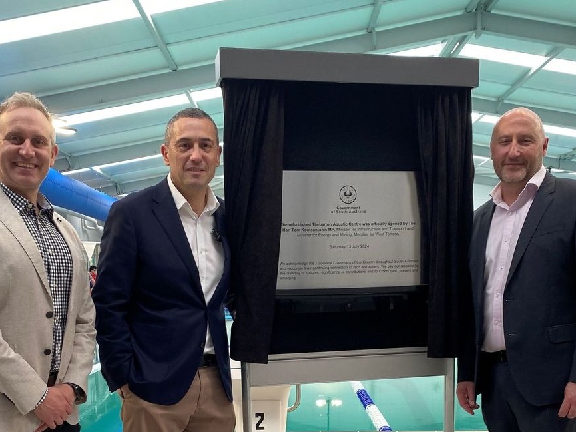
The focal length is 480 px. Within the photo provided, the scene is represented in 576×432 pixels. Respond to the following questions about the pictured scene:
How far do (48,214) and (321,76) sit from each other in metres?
1.02

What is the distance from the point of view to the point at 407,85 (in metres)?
1.77

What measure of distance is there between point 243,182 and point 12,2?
3982 mm

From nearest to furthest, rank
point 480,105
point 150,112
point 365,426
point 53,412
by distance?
point 53,412
point 365,426
point 150,112
point 480,105

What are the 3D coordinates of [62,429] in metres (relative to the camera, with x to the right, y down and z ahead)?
(-0.70, 0.67, 1.50)

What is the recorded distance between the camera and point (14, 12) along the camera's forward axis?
446cm

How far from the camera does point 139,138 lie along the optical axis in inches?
380

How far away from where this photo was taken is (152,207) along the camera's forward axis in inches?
63.9

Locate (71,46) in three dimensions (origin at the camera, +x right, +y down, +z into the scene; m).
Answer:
(-2.40, -1.88, 5.30)

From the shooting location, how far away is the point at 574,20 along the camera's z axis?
6305mm

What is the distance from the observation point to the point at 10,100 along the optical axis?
4.70ft

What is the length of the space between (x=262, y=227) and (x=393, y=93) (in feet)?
2.41

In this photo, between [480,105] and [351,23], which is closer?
[351,23]

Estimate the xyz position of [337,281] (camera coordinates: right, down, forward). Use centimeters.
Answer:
(18, 24, 178)

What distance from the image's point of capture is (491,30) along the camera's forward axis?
6623 millimetres

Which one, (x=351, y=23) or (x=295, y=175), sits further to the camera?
(x=351, y=23)

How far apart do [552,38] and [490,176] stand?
1171cm

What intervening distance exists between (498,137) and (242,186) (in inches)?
40.1

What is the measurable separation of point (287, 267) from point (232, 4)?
4304mm

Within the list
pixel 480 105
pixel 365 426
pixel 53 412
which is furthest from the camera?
pixel 480 105

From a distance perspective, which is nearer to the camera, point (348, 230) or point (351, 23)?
point (348, 230)

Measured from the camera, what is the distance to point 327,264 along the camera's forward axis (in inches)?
69.8

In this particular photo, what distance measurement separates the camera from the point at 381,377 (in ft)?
5.82
